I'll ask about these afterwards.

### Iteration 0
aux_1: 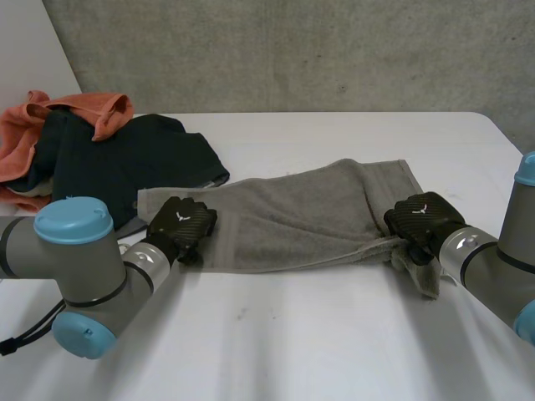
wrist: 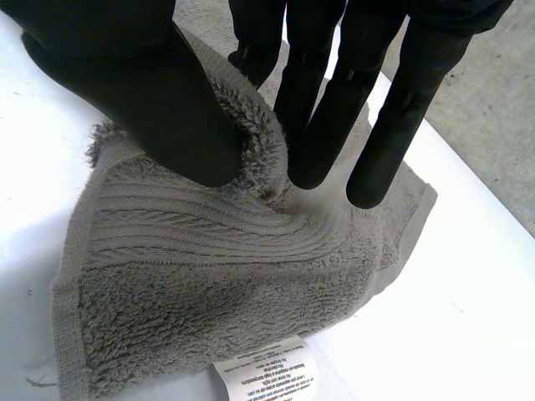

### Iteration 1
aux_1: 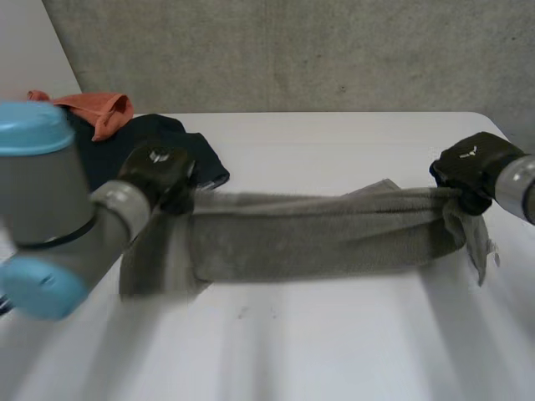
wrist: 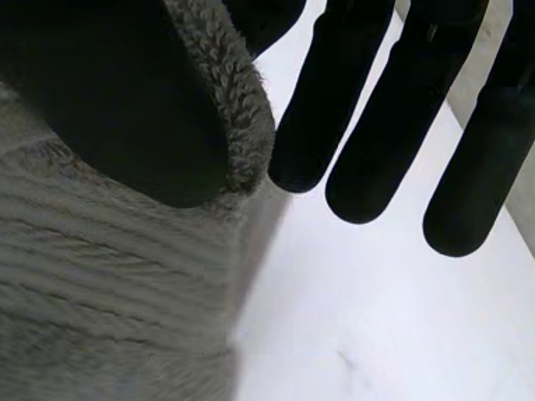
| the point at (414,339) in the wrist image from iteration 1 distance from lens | 16.3 inches |
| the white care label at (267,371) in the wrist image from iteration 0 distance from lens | 6.1 inches |
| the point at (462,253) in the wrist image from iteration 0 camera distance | 13.7 inches |
